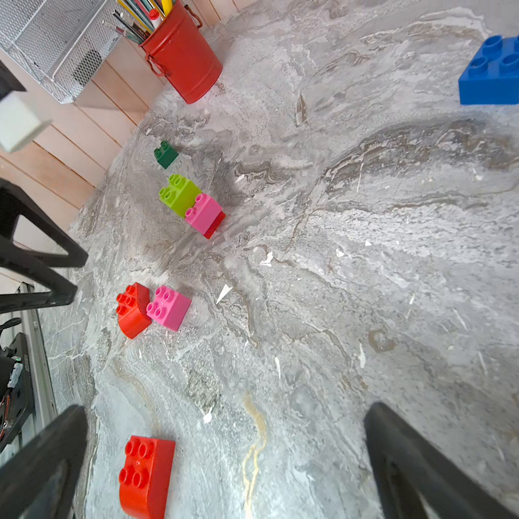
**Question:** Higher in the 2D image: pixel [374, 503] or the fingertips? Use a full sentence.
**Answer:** In the 2D image, the fingertips appear higher than pixel [374, 503].

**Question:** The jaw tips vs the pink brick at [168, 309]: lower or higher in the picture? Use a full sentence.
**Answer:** In the picture, the jaw tips appear lower than the pink brick at [168, 309].

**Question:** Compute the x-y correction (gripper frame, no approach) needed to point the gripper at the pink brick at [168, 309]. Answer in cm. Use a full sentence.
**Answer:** In the gripper's frame, pointing the fingers straight at the pink brick at [168, 309] calls for a shift of 6.0 cm to the left and 7.9 cm down.

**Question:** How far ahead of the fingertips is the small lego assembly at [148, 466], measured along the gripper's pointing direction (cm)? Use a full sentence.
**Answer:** Only counting the approach direction, the small lego assembly at [148, 466] is forward of the fingertip plane by 6.1 cm.

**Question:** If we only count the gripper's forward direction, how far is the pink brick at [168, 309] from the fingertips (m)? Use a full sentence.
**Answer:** Ignoring sideways offset, the pink brick at [168, 309] is ahead of the fingertips along the approach axis by 0.164 m.

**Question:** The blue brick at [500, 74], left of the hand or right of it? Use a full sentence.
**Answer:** Aligning the TCP with the blue brick at [500, 74] requires a shift to the right.

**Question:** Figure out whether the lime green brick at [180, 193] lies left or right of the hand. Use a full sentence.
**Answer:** With respect to the fingers, the lime green brick at [180, 193] is located on the left.

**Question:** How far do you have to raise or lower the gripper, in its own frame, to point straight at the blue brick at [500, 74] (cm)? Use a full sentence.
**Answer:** For the arm to point straight at the blue brick at [500, 74], its up/down shift in the gripper frame is 10.1 cm up.

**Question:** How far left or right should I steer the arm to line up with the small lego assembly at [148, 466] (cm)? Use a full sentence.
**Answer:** The lateral move that lines the hand up with the small lego assembly at [148, 466] is 5.9 cm to the left.

